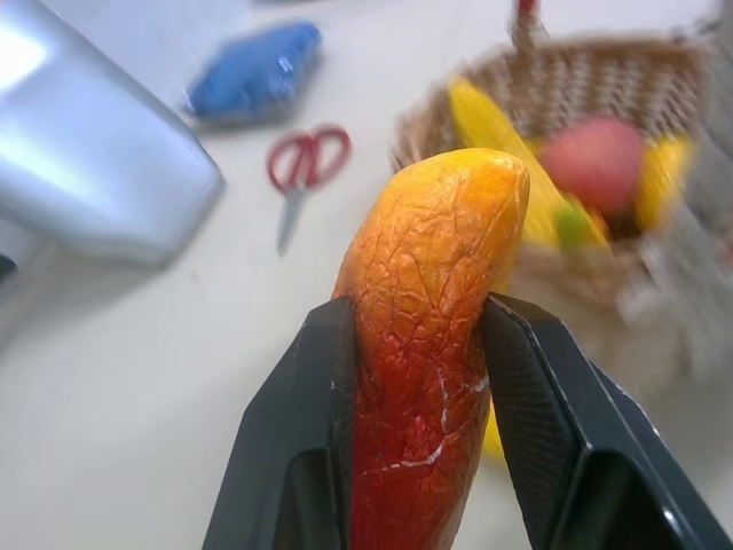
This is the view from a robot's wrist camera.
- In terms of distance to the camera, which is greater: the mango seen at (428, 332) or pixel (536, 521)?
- Depth comparison of the mango seen at (428, 332) and pixel (536, 521): the farther is the mango seen at (428, 332).
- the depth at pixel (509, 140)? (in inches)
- The z-distance from the camera to pixel (509, 140) is 10.6 in.
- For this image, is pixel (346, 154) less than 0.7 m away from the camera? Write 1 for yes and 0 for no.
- 1
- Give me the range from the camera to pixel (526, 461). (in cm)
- From the lens, pixel (526, 461) is about 7.0 cm away.
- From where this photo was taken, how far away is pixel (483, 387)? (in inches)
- In this image, the depth of pixel (483, 387) is roughly 3.7 in.
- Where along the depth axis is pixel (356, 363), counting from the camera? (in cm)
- The distance between the lens and pixel (356, 363) is 8.9 cm.
